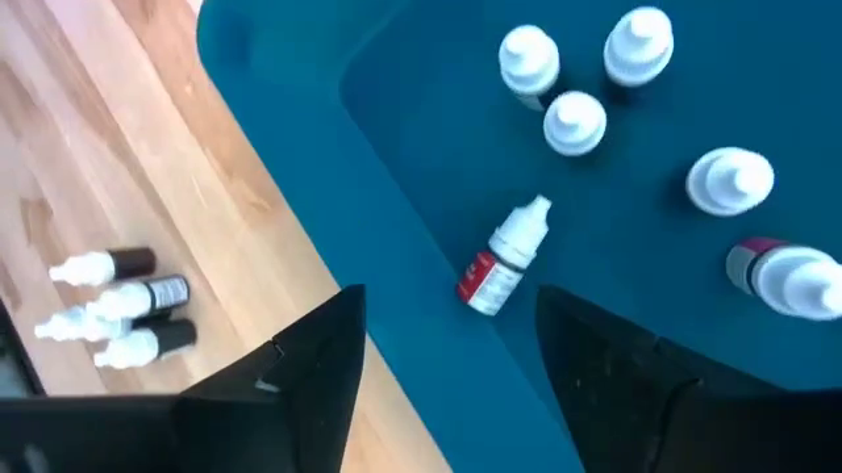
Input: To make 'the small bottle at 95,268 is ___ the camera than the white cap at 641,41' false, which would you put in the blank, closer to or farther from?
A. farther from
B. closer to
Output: B.
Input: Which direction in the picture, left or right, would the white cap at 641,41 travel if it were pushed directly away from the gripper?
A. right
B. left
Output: A.
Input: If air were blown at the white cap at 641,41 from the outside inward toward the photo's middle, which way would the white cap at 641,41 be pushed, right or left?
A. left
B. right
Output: A.
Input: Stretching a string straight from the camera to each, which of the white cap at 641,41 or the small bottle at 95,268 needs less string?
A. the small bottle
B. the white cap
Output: B.
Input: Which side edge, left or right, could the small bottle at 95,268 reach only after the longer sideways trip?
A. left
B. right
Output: B.
